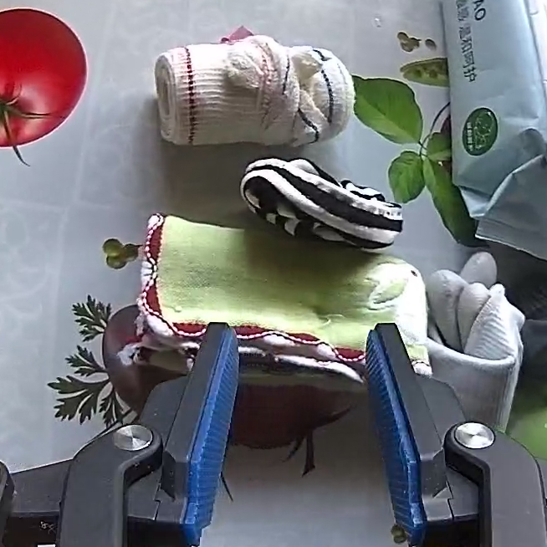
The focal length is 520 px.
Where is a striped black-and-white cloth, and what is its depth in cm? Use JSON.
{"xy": [293, 196], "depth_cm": 17.2}
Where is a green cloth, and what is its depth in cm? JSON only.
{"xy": [269, 279], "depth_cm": 18.5}
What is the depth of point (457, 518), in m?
0.065
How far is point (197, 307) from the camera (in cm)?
16.9
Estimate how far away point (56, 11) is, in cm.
20.7
